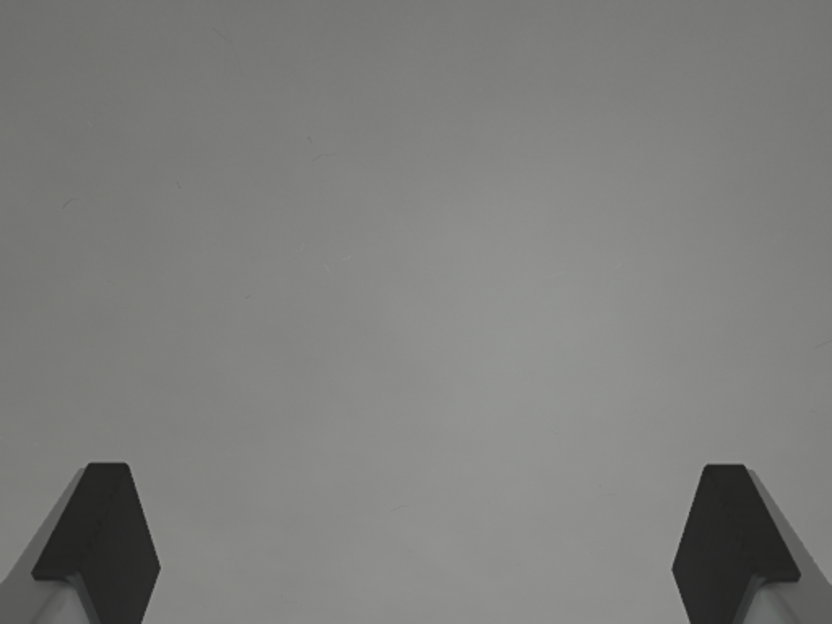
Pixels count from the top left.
Give the horizontal offset in the image from the fingertips to the spot at (498, 47).
right by 0.7 in

Side offset from my fingertips to the spot at (335, 291)?
left by 1.0 in

Check: the spot at (312, 502) lies to the left of the end effector? (yes/no)
yes

Ignoring left-right and up-down, how far ahead of the fingers along the approach axis is the spot at (335, 291)?
4.3 in

Along the approach direction, how far must the gripper still advance to reach the spot at (498, 47)?
4.0 in

